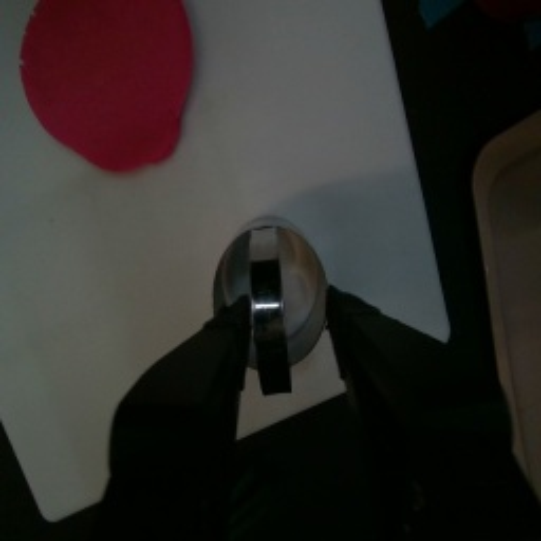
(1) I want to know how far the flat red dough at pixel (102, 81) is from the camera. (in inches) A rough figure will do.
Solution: 7in.
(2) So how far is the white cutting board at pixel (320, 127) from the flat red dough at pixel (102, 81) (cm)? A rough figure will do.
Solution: 12cm.
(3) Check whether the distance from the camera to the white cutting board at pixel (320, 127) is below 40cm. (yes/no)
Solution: Yes.
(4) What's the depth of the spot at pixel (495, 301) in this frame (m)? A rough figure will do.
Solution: 0.19m.
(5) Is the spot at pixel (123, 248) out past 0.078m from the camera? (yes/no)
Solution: Yes.
